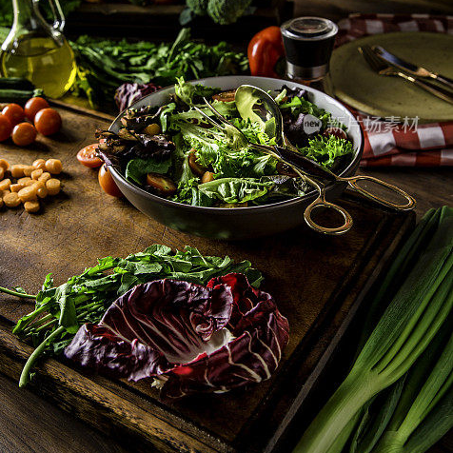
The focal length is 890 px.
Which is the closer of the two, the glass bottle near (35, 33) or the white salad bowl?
The white salad bowl.
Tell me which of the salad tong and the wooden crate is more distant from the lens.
The wooden crate.
